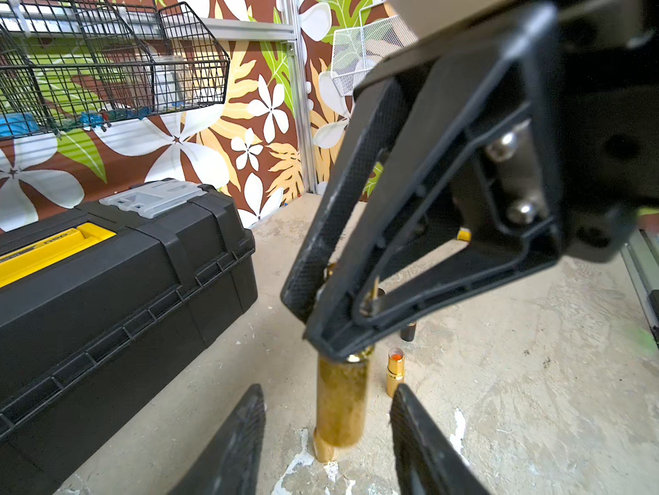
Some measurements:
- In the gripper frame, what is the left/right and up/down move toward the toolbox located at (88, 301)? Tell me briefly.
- You'd move 0.223 m left and 0.071 m down.
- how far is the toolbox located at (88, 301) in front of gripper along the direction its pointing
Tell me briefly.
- That'd be 0.141 m.
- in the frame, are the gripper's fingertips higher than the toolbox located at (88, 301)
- No.
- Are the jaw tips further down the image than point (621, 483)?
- No.
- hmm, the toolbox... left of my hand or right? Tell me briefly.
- Should be left.
